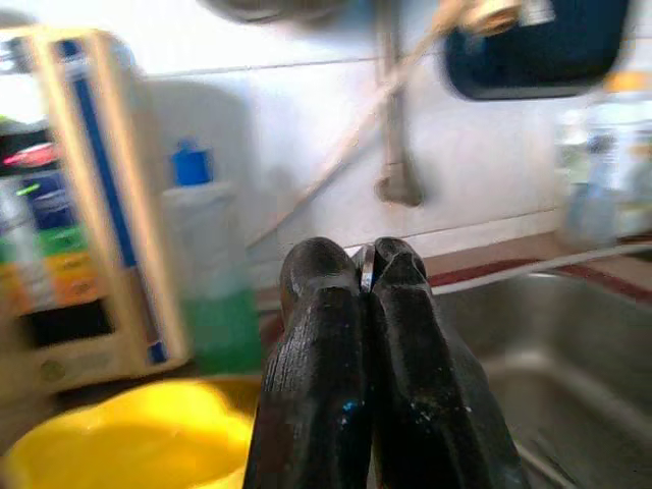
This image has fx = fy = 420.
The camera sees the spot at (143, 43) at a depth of 0.446 meters.
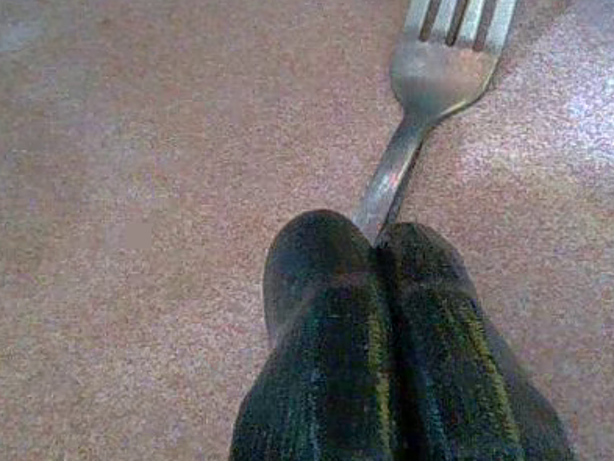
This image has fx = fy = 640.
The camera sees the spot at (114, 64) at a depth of 0.164 meters.
